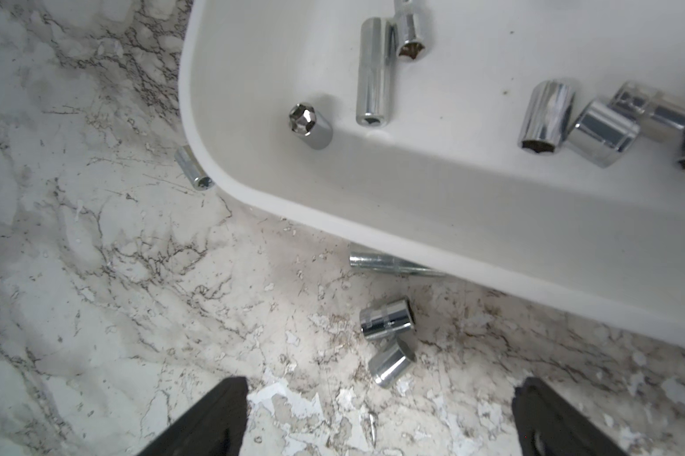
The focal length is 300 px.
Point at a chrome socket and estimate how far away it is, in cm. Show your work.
Position in the image: (311, 127)
Endpoints: (292, 109), (328, 143)
Apparent span = √((328 - 292)² + (143 - 109)²) = 50 px
True span ≈ 2.5 cm
Distance from the camera = focal length × true span / apparent span = 300 × 2.5 / 50 = 15.0 cm
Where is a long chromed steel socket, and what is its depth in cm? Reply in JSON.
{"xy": [551, 100], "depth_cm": 13.1}
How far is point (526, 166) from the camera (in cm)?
14.1
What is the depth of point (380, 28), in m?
0.151
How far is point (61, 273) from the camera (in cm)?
21.4
